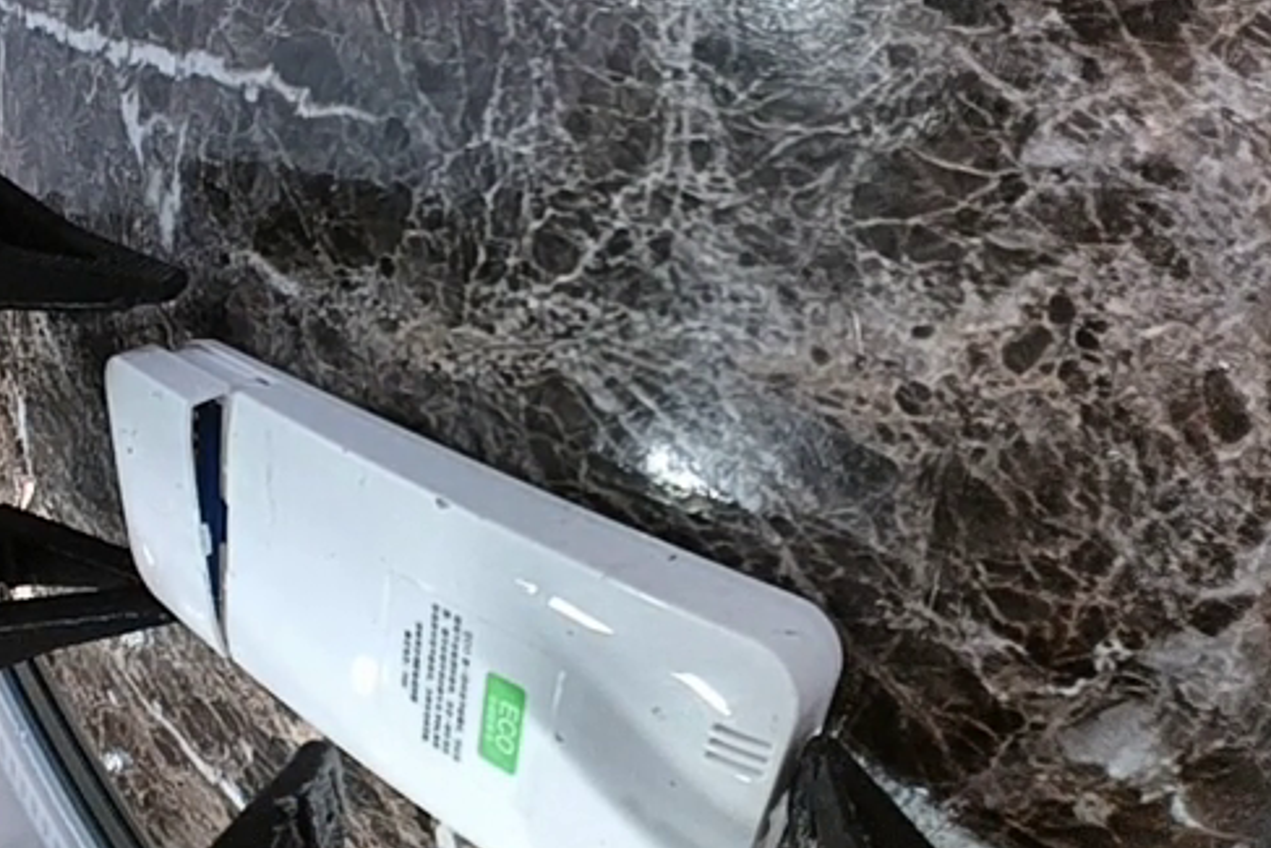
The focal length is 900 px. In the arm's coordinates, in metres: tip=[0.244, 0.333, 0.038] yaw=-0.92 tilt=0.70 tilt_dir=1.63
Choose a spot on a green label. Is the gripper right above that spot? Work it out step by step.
Green label: at (502, 700)
Going straight down, the gripper lands at: (606, 753)
Gap right in the picture ≈ -0.016 m
Gap up in the picture ≈ 0.002 m
Picture right, in the arm's axes = (cos(yaw), sin(yaw)) = (cos(-0.92), sin(-0.92)) = (0.606, -0.796)
Picture up, in the arm's axes = (-sin(yaw), cos(yaw)) = (0.796, 0.606)
Move = gap right × picture right + gap up × picture up = -0.016 × (0.606, -0.796) + 0.002 × (0.796, 0.606) = (-0.008, 0.014) m
Target = tip + move = (0.244, 0.333) + (-0.008, 0.014) = (0.236, 0.347) m
Distance to move = √((-0.008)² + 0.014²) = 0.016 m
Lined up (within 0.02 m)? 0.016 < 0.02, so yes
